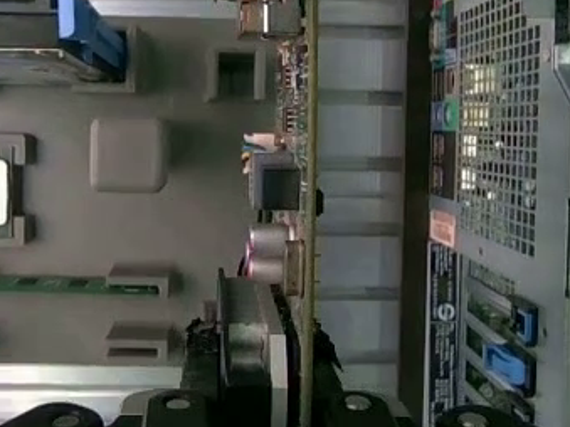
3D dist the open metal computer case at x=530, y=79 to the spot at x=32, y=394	32.8 centimetres
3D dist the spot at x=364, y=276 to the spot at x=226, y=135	12.1 centimetres
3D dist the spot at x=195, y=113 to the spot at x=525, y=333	21.3 centimetres
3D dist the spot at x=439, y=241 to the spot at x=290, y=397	26.9 centimetres
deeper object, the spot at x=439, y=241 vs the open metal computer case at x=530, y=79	The spot at x=439, y=241
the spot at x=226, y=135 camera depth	39.0 centimetres
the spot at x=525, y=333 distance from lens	27.4 centimetres
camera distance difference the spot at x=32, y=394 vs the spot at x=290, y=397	27.7 centimetres
